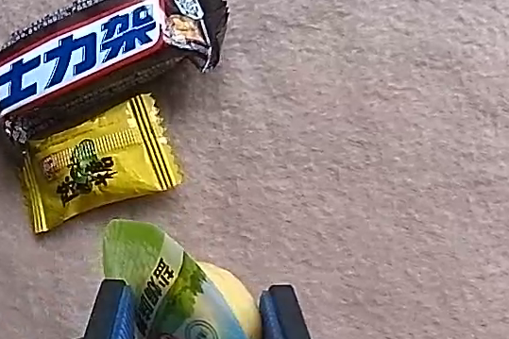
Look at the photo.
**Question:** Suppose the picture is shown in a mirror. Does the yellow square packet at [120, 155] then appear on the left?
**Answer:** no

**Question:** Say someone nudges the yellow square packet at [120, 155] straight toward the middle of the picture. Would it slide right or left?
**Answer:** right

